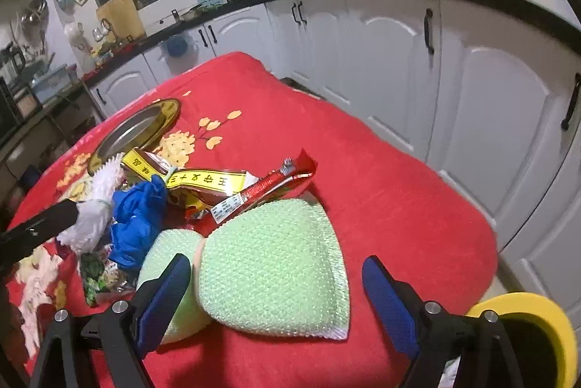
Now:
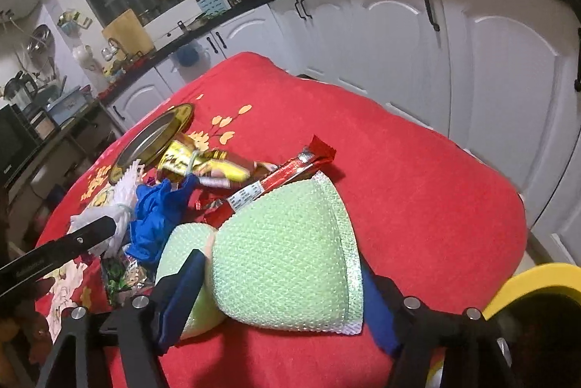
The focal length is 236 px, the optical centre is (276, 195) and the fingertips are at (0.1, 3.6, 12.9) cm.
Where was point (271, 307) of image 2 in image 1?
[264, 311]
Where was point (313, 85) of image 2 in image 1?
[305, 99]
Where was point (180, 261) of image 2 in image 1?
[163, 265]
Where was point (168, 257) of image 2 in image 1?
[152, 261]
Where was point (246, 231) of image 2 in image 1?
[238, 239]
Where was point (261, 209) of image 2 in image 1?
[253, 220]
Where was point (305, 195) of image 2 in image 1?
[295, 211]
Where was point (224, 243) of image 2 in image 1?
[215, 250]
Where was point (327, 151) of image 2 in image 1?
[311, 164]
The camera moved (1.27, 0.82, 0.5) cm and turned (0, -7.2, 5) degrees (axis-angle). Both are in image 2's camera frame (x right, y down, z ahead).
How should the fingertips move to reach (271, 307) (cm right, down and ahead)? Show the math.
Match in image 1: (264, 311)
Lens distortion: small
With the camera's turn undone = (264, 311) rotated by (0, 7.2, -5) degrees = (304, 311)
Shift in x = 304 - 271 = 33 px
Pixels from centre = 304 - 276 = 28 px
Depth = (focal length × move right - pixels from centre × move ahead) / shift = (236 × 1.27 - 28 × 0.5) / 33 = (299.72 - 14) / 33 = 285.72 / 33 = 8.7 cm
Right of the camera ≈ -0.2 cm
Down from the camera ≈ 4.5 cm
Offset = (right, down, depth) - fingertips = (-0.2, 4.5, 8.7) - (0.1, 3.6, 12.9) = (-0.3, 0.9, -4.2) cm
Is that point where the fingertips would close? maybe
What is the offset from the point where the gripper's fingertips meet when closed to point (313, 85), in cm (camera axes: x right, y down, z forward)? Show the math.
Match in image 1: (305, 99)
Lens distortion: too large to triangulate
Depth by eye ≈ 24.8 cm
Right of the camera ≈ 4.3 cm
Down from the camera ≈ -12.6 cm
Offset = (right, down, depth) - fingertips = (4.3, -12.6, 24.8) - (0.1, 3.6, 12.9) = (4.2, -16.2, 11.9) cm
Is that point where the fingertips would close? no
